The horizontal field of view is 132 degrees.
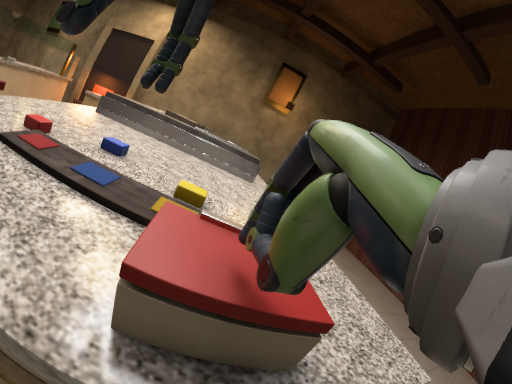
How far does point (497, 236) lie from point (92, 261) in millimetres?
287

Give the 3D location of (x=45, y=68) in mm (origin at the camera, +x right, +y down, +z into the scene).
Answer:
(-4460, -2616, 2648)

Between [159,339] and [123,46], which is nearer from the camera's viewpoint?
[159,339]

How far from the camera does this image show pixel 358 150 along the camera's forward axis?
0.252 ft

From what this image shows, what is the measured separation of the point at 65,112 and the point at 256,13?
5.27 m

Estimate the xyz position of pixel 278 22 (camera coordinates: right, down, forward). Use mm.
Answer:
(541, -4073, 4247)

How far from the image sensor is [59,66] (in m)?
2.73

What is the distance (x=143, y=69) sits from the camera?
12.718ft

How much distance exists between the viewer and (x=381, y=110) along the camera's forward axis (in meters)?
5.18

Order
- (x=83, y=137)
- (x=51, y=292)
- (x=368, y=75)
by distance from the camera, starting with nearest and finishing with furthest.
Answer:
1. (x=51, y=292)
2. (x=83, y=137)
3. (x=368, y=75)

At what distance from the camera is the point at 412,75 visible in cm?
351.9

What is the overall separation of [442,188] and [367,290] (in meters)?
3.97

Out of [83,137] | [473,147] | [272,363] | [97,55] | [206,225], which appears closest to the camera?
[272,363]

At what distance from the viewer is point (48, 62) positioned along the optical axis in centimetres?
262.9

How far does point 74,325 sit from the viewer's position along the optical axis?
4.46 inches

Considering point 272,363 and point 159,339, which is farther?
point 272,363

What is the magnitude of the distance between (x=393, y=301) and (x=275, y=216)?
169.90 inches

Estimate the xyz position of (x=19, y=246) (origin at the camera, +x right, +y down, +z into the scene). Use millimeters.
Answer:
(-242, 56, 129)

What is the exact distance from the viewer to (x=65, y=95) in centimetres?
382.5

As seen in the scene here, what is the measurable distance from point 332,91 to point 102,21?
6231 mm

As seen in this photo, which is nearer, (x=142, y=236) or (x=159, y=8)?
(x=142, y=236)

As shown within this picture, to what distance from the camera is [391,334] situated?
317 millimetres

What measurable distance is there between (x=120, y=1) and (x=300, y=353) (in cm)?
692.5
